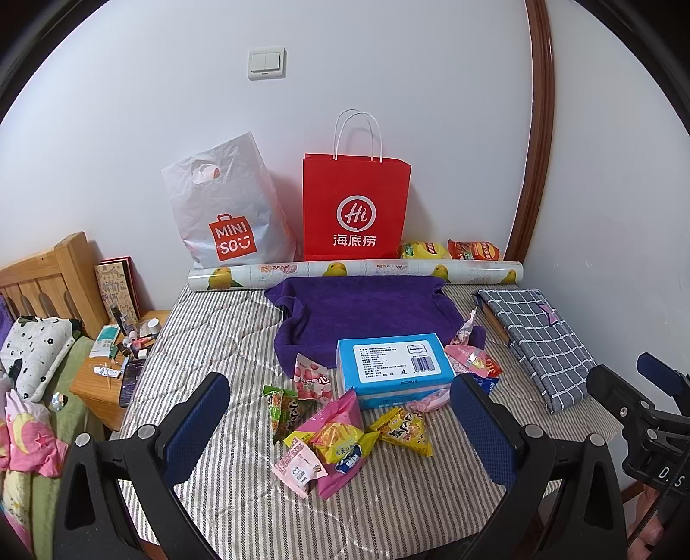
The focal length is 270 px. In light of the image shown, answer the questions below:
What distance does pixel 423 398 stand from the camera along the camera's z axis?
1.108ft

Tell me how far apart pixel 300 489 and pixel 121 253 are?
84.4 centimetres

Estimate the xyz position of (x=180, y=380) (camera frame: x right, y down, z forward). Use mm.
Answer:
(-260, 131, 359)

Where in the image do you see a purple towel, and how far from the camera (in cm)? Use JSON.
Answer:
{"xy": [367, 310], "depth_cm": 52.8}

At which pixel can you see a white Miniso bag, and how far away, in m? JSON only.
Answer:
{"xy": [229, 207], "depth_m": 0.468}

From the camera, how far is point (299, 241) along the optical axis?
691mm

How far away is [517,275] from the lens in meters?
0.637

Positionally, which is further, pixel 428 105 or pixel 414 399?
pixel 428 105

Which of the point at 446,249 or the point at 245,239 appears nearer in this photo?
the point at 245,239

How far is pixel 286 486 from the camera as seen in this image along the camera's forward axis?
25.1 centimetres

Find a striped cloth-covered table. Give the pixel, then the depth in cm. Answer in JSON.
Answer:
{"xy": [216, 328], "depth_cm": 46.6}

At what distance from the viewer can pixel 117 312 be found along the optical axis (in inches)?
23.31

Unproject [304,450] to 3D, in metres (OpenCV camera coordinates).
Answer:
(-0.038, 0.158, 0.245)

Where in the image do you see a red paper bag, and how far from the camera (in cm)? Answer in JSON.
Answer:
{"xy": [356, 207], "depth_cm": 54.1}

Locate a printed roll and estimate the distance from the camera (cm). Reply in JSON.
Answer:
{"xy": [354, 272], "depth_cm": 56.7}

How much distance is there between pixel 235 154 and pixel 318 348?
0.368 meters

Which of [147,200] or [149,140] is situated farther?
[147,200]

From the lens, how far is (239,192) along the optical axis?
0.451 m

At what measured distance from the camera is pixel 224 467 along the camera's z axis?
258 mm

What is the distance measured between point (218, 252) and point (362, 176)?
34.6cm

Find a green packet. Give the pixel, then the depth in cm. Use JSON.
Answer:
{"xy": [285, 409], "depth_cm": 29.5}

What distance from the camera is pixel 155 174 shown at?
52.6 cm

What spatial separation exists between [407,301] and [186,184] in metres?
0.520
